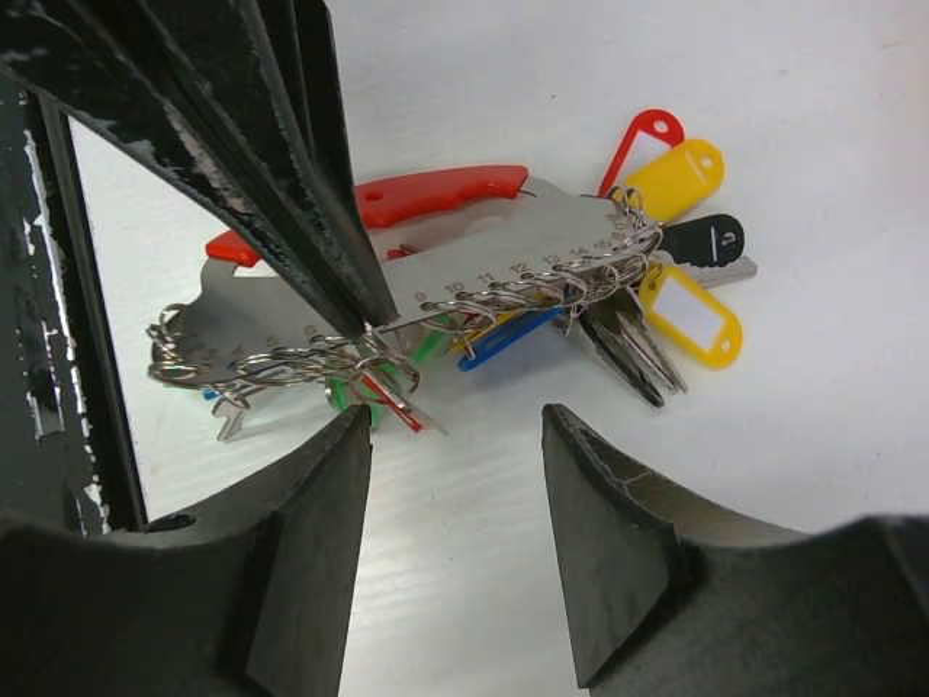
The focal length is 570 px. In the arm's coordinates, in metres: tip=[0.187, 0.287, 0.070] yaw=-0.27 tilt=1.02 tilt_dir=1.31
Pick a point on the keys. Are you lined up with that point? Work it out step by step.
Keys: at (675, 249)
Spot straight below the gripper: (461, 416)
Error right in the image ≈ 0.079 m
Error up in the image ≈ 0.061 m
Image right, in the arm's axes = (cos(yaw), sin(yaw)) = (cos(-0.27), sin(-0.27)) = (0.964, -0.267)
Image up, in the arm's axes = (-sin(yaw), cos(yaw)) = (0.267, 0.964)
Move = error right × image right + error up × image up = 0.079 × (0.964, -0.267) + 0.061 × (0.267, 0.964) = (0.092, 0.038) m
Goal = tip + move = (0.187, 0.287) + (0.092, 0.038) = (0.279, 0.325) m
Length of the move = √(0.092² + 0.038²) = 0.100 m
Lined up (within 0.02 m)? 0.100 ≥ 0.02, so no
